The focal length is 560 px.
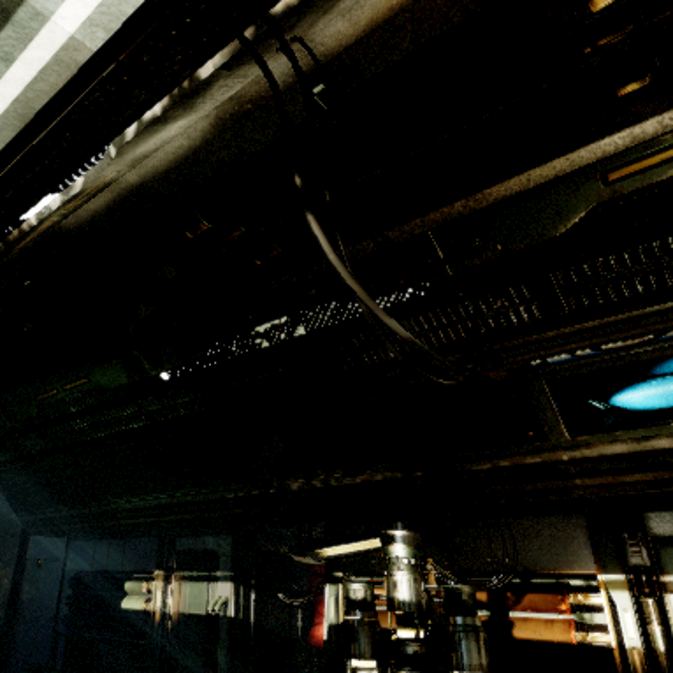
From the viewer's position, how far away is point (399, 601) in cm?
563

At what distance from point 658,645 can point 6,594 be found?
1090cm

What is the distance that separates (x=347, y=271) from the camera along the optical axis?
2234 mm

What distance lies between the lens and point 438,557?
717 cm

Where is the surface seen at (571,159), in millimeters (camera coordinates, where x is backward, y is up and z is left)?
(-3696, 1088, -1389)

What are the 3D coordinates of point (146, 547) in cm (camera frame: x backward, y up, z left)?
(-1022, -398, 364)

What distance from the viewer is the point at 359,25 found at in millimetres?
2698

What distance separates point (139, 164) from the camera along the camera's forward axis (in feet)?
11.2

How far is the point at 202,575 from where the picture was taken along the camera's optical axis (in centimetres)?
924

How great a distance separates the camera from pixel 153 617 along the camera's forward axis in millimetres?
9544

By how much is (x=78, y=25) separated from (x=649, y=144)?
321cm

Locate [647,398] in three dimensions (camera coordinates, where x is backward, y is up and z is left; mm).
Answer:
(-5619, -551, -2732)

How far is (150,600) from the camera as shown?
9.94 m

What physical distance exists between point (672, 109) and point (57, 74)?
319 cm

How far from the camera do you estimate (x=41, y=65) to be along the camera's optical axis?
1976 mm
